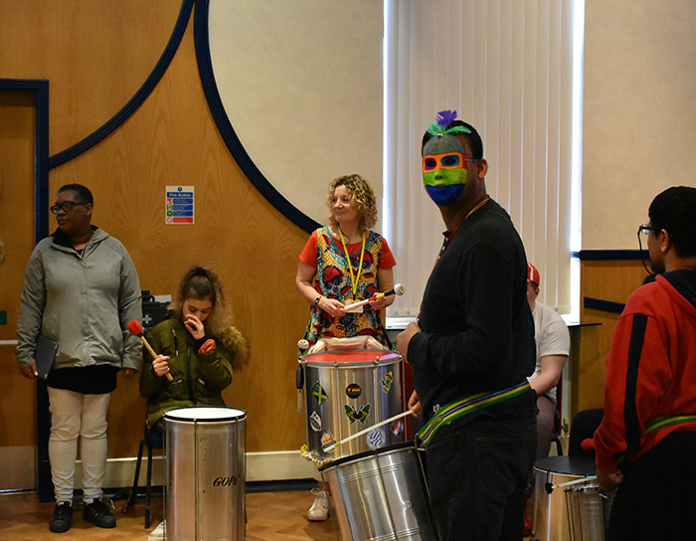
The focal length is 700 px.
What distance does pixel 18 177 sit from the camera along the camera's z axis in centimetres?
433

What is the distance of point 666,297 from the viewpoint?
1.90 m

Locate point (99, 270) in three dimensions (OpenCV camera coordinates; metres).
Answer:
(-1.36, 0.00, 3.86)

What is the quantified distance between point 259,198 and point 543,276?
2.02 metres

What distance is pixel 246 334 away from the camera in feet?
14.8

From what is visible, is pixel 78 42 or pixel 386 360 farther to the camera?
pixel 78 42

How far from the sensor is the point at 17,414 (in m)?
4.33

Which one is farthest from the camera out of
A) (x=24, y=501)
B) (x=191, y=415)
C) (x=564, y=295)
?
(x=564, y=295)

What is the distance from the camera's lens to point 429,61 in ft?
15.3

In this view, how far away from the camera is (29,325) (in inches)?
150

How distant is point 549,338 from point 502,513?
209 cm

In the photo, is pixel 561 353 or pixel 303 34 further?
pixel 303 34

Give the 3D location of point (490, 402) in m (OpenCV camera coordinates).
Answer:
(0.36, 0.34, 1.80)

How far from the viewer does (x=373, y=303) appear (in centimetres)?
372

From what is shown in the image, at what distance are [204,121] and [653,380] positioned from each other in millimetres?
3323

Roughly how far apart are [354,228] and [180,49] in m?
1.63

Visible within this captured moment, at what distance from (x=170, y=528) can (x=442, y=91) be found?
314 cm

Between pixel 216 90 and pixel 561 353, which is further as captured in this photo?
pixel 216 90

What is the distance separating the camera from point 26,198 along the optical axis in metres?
4.35

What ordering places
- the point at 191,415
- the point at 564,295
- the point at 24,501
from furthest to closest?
1. the point at 564,295
2. the point at 24,501
3. the point at 191,415

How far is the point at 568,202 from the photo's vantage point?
4871mm

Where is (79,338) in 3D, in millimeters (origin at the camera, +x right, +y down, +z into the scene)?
(-1438, 364, 3764)

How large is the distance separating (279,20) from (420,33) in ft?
3.05
